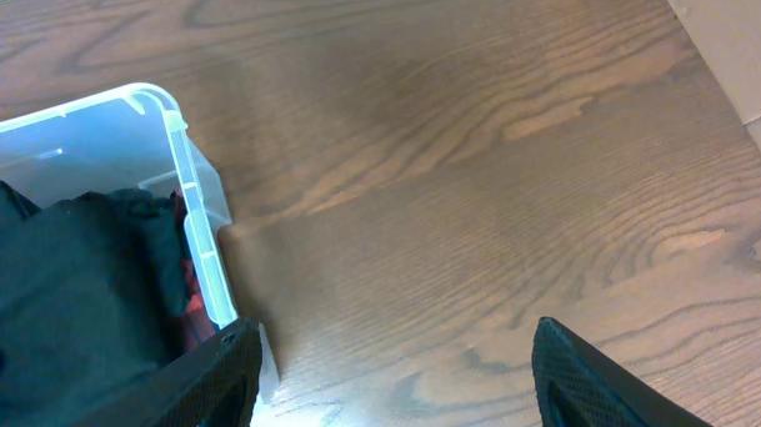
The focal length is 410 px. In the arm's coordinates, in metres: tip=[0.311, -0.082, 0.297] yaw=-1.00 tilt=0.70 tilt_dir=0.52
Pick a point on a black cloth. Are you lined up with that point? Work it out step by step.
Black cloth: at (90, 250)
Going straight down, the gripper lands at: (381, 321)
Gap right in the picture ≈ -0.202 m
Gap up in the picture ≈ 0.046 m
Picture right, in the arm's axes = (cos(yaw), sin(yaw)) = (cos(-1.00), sin(-1.00)) = (0.540, -0.841)
Picture up, in the arm's axes = (-sin(yaw), cos(yaw)) = (0.841, 0.540)
Move = gap right · picture right + gap up · picture up = -0.202 · (0.540, -0.841) + 0.046 · (0.841, 0.540) = (-0.070, 0.195) m
New position = tip + move = (0.311, -0.082) + (-0.070, 0.195) = (0.241, 0.113) m
Length of the move = √((-0.070)² + 0.195²) = 0.207 m
Lined up (within 0.02 m)? 0.207 ≥ 0.02, so no
